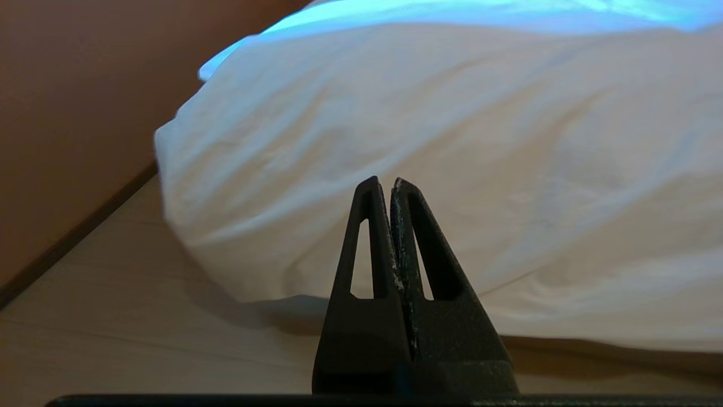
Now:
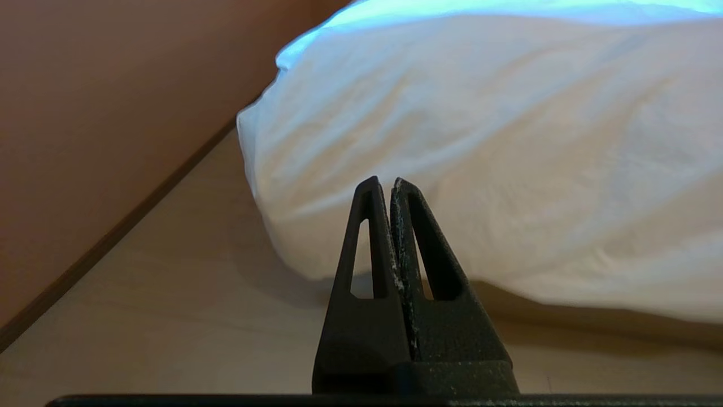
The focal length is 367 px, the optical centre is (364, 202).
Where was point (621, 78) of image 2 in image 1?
[550, 94]
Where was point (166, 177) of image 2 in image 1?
[119, 186]
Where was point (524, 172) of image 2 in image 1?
[446, 195]
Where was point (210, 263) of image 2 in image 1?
[156, 279]
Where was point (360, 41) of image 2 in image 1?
[282, 51]
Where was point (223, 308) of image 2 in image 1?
[163, 329]
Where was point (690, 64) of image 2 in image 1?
[622, 79]
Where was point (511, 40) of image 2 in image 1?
[440, 51]
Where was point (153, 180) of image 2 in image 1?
[103, 190]
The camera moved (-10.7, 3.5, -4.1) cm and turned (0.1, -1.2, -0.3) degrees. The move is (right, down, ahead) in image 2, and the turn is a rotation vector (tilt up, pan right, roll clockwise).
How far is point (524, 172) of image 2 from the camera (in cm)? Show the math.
In image 1: (446, 195)
Lens distortion: small
With the camera's turn undone = (446, 195) rotated by (-0.1, 1.2, 0.3) degrees = (454, 196)
Shift in x = 454 - 524 = -70 px
Pixels from centre = 454 - 364 = 90 px
Depth = (focal length * move right - pixels from centre * move ahead) / shift = (367 * (-10.7) - 90 * (-4.1)) / (-70) = (-3926.9 - (-369)) / (-70) = -3557.9 / (-70) = 50.8 cm
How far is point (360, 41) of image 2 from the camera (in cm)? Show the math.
In image 1: (282, 51)
Lens distortion: small
With the camera's turn undone = (282, 51) rotated by (-0.1, 1.2, 0.3) degrees = (291, 52)
Shift in x = 291 - 360 = -69 px
Pixels from centre = 291 - 364 = -73 px
Depth = (focal length * move right - pixels from centre * move ahead) / shift = (367 * (-10.7) - (-73) * (-4.1)) / (-69) = (-3926.9 - 299.3) / (-69) = -4226.2 / (-69) = 61.2 cm
